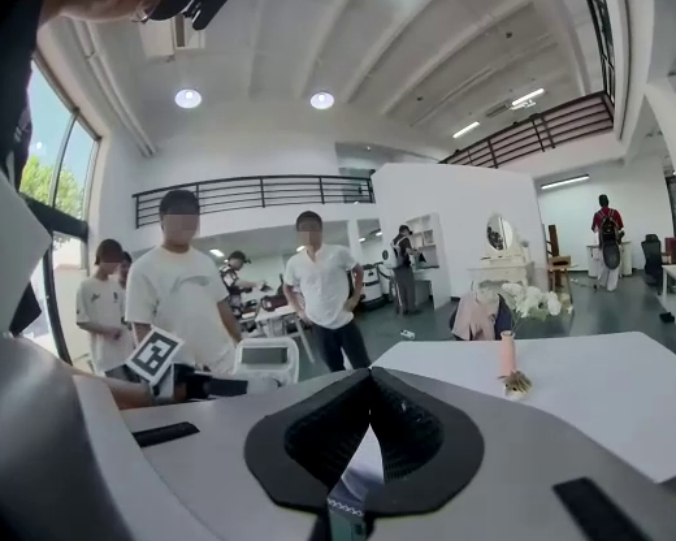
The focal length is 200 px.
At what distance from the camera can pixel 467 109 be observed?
15.241 feet

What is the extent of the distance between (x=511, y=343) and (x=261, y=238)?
5082 millimetres

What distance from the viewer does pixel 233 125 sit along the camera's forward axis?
4.212 m

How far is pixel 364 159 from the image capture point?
226.10 inches

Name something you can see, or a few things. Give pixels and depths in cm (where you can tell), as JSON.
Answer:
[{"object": "railed balcony", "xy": [258, 184], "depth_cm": 439.2}, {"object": "white wall", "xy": [427, 204], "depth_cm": 373.3}, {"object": "window", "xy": [47, 156]}]

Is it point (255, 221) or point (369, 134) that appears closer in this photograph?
point (255, 221)

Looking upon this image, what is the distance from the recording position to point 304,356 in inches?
108.53

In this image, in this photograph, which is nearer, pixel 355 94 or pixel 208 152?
pixel 208 152

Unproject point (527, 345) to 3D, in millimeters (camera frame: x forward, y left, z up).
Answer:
(534, -741, -302)

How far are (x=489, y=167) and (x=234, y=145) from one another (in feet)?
20.477

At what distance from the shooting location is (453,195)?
3.159 metres

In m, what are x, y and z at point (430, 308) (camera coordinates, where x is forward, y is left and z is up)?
(3.508, -1.805, -0.757)

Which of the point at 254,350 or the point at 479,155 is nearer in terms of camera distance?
the point at 254,350

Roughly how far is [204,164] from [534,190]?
6499 millimetres

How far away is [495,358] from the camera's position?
1.817ft

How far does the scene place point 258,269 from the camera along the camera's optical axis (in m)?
5.379

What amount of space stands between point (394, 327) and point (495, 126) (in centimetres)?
753.7

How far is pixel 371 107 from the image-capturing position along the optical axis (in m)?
5.273
